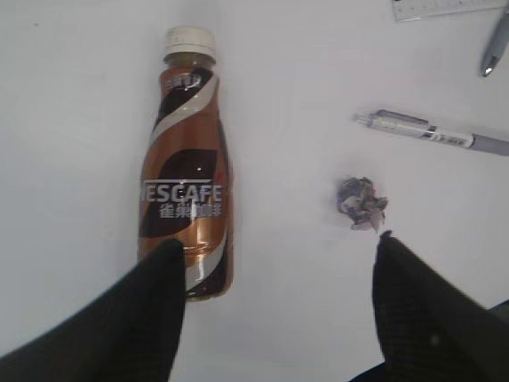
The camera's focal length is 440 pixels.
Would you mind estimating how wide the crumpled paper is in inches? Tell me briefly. The crumpled paper has a width of 1.4 inches.
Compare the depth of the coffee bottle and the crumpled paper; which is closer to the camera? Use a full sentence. Depth-wise, of the coffee bottle and the crumpled paper, the nearer is the coffee bottle.
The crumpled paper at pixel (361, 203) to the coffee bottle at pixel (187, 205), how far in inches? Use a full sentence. The estimated distance from the coffee bottle to the crumpled paper is 4.9 inches.
